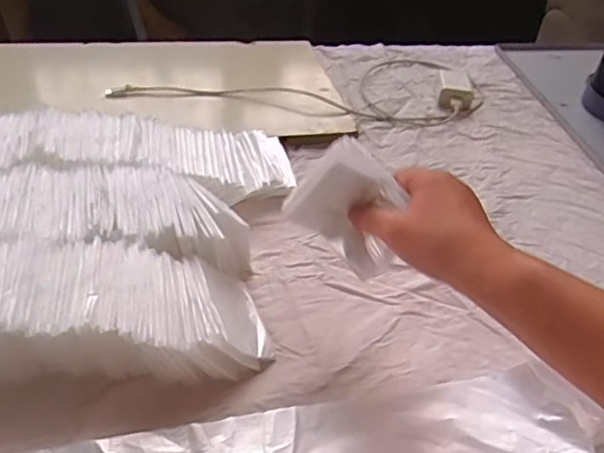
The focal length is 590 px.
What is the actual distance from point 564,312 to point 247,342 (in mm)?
230

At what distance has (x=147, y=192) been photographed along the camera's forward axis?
0.497 m

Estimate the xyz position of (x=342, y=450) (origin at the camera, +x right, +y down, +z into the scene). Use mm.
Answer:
(28, 156, 410)

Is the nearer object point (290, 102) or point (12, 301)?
point (12, 301)

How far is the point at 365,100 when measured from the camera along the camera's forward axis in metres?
0.747

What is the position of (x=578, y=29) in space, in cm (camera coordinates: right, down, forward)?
(62.9, -44.8, 133.5)

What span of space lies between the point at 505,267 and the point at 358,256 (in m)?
0.116

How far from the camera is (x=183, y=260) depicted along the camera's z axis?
0.462 meters

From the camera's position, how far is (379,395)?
446 millimetres

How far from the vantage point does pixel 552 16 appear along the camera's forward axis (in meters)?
1.281

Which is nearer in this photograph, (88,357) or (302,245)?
(88,357)

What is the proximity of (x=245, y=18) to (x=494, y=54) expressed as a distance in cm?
117.1

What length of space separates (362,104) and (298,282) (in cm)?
30.6

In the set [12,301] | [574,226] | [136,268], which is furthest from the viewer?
[574,226]

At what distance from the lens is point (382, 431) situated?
0.426m

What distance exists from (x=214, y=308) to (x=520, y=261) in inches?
8.74

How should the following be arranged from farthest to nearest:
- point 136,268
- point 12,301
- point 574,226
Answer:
point 574,226
point 136,268
point 12,301

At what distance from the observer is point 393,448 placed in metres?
0.417

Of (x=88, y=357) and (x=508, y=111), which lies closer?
(x=88, y=357)

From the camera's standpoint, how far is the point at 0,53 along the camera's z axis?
2.481ft

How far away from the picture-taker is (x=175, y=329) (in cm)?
41.1

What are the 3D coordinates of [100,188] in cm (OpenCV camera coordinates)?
(-16.9, -3.2, 49.4)

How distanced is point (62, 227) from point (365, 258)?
234 millimetres
